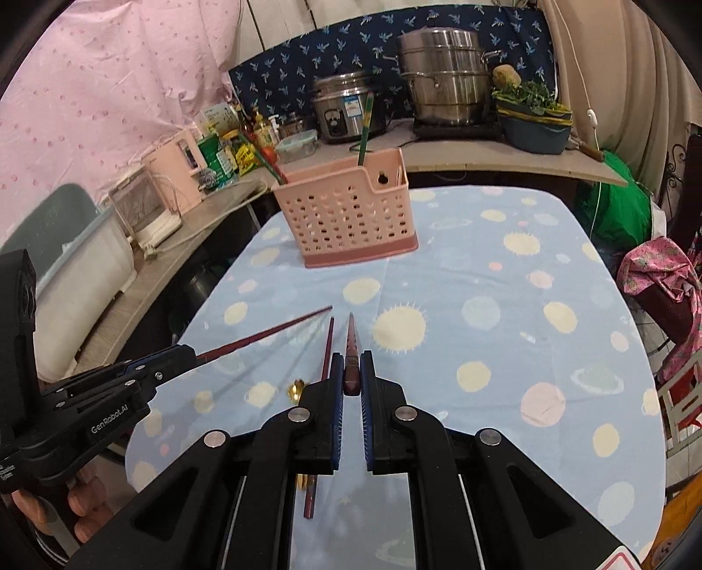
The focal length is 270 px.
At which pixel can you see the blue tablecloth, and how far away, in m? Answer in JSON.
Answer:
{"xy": [483, 307], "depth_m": 0.297}

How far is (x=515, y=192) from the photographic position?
47.2cm

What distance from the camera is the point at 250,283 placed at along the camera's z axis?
45.9 centimetres

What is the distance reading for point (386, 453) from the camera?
63mm

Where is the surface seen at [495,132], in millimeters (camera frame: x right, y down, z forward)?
(422, -482, 621)

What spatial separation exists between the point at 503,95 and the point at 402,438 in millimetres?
841

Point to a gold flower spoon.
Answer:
[298,387]

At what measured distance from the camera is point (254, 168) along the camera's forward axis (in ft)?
3.066

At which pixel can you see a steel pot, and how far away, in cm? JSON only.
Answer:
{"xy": [448, 83], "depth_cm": 55.5}

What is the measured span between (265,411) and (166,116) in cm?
110.4

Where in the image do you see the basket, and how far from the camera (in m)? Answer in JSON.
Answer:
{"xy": [351, 219], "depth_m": 0.374}

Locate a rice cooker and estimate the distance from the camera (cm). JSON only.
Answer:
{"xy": [346, 109], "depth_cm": 75.8}

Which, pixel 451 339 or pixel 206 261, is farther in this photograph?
pixel 206 261

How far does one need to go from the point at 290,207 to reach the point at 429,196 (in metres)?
0.301

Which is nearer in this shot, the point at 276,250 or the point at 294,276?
the point at 294,276

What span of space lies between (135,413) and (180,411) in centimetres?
26.0

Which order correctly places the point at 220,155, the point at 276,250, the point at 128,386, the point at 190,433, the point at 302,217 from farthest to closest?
the point at 220,155 → the point at 276,250 → the point at 302,217 → the point at 190,433 → the point at 128,386

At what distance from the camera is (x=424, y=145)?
690 mm

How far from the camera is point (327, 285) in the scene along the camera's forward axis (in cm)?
39.9

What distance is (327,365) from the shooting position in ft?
0.967

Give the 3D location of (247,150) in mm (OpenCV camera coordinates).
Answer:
(-431, -590, 942)

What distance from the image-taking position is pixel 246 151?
944mm
